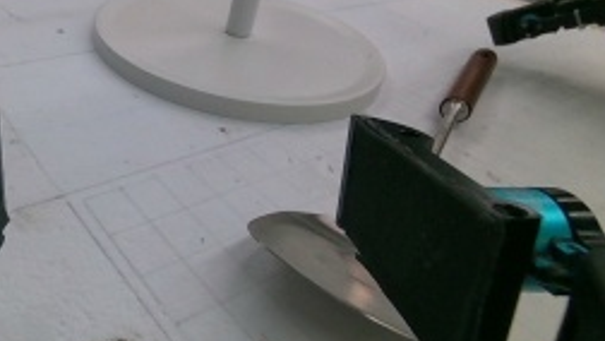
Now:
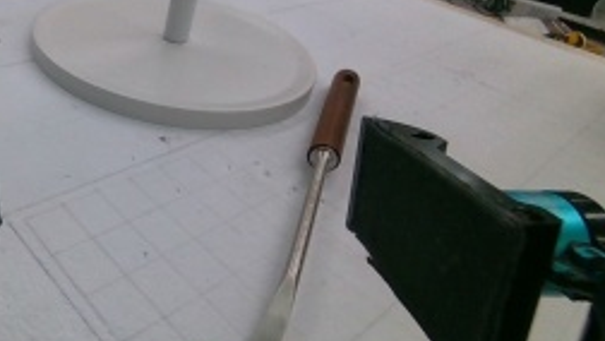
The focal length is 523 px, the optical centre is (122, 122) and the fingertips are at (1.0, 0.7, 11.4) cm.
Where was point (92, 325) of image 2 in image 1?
[147, 304]
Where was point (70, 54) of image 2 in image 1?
[132, 45]
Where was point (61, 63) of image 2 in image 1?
[122, 54]
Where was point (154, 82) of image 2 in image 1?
[215, 75]
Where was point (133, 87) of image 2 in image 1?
[193, 79]
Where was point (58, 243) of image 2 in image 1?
[116, 225]
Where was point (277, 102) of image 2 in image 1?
[342, 97]
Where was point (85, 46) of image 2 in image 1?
[146, 38]
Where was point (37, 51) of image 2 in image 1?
[99, 42]
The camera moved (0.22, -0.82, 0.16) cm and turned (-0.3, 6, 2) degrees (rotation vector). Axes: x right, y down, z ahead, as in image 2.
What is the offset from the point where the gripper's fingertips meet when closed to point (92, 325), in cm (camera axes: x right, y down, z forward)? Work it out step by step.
In image 1: (147, 304)
Lens distortion: small
Without the rotation = (147, 304) rotated by (0.3, -6, -2) degrees = (98, 301)
Parallax in y = 301 - 325 = -24 px
Pixels from centre = 301 - 122 = 179 px
Depth = (focal length · move down - pixels from centre · move ahead) / parallax = (523 · (-0.82) - 179 · 0.16) / (-24) = (-428.86 - 28.64) / (-24) = -457.5 / (-24) = 19.1 cm
Right of the camera = (x - centre x) · depth / focal length = (92 - 122) · 19.1 / 523 = -1.1 cm
Down from the camera = (y - centre y) · depth / focal length = (325 - 122) · 19.1 / 523 = 7.4 cm
Offset = (right, down, depth) - fingertips = (-1.1, 7.4, 19.1) - (1.0, 0.7, 11.4) = (-2.1, 6.7, 7.7) cm
Between the fingers? no
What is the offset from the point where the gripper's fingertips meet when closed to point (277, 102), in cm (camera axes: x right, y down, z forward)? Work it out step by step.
In image 1: (342, 97)
Lens distortion: small
Without the rotation = (342, 97) rotated by (0.3, -6, -2) degrees = (279, 89)
Parallax in y = 89 - 102 = -13 px
Pixels from centre = 89 - 122 = -33 px
Depth = (focal length · move down - pixels from centre · move ahead) / parallax = (523 · (-0.82) - (-33) · 0.16) / (-13) = (-428.86 - (-5.28)) / (-13) = -423.58 / (-13) = 32.6 cm
Right of the camera = (x - centre x) · depth / focal length = (277 - 122) · 32.6 / 523 = 9.7 cm
Down from the camera = (y - centre y) · depth / focal length = (102 - 122) · 32.6 / 523 = -1.2 cm
Offset = (right, down, depth) - fingertips = (9.7, -1.2, 32.6) - (1.0, 0.7, 11.4) = (8.7, -1.9, 21.2) cm
Between the fingers? no
